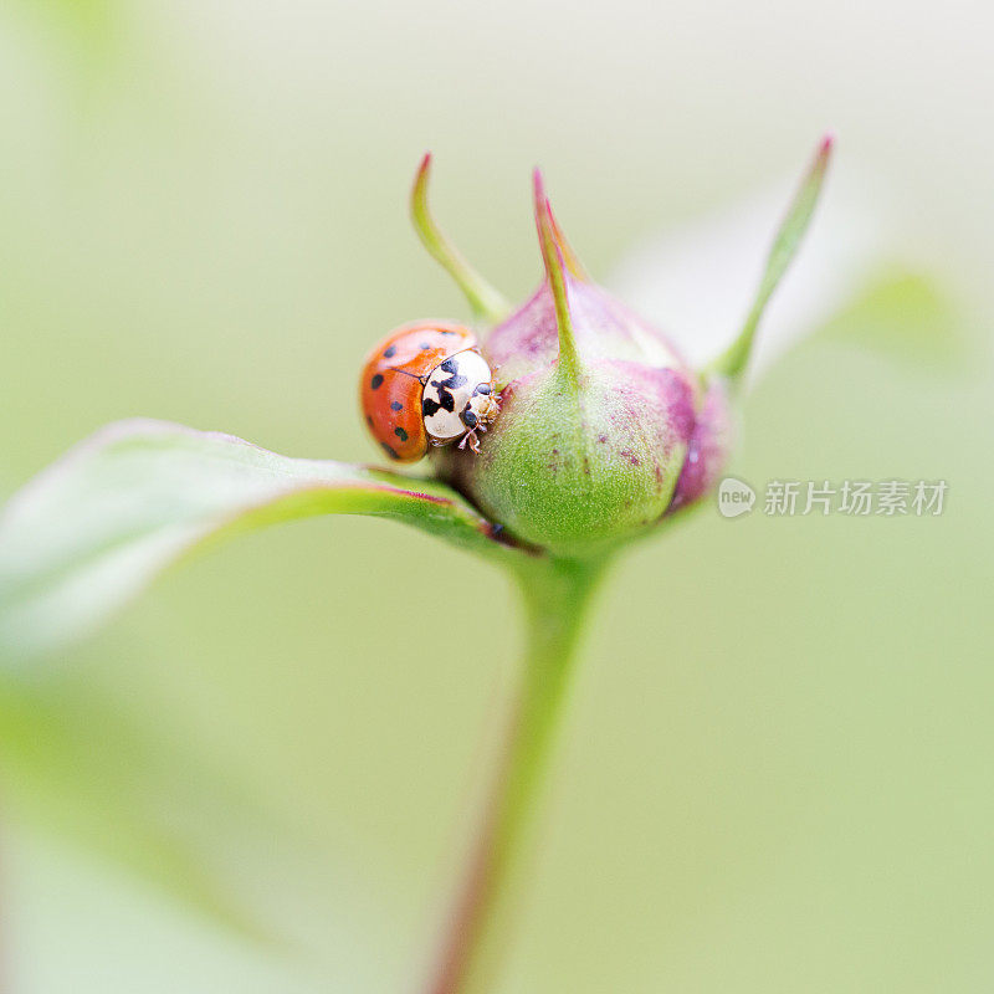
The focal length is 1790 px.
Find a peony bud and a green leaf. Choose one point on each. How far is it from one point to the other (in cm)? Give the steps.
Peony bud: pixel (597, 401), depth: about 7.1 cm
Green leaf: pixel (777, 260), depth: about 7.6 cm
Gap across the image: about 1.0 cm
Depth gap = 7.6 - 7.1 = 0.5 cm
Distance = sqrt(gap across the image^2 + depth gap^2) = sqrt(1.0^2 + 0.5^2) = 1.1 cm
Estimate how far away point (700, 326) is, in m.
0.097
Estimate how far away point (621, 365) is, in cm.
7.3
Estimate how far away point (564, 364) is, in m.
0.071
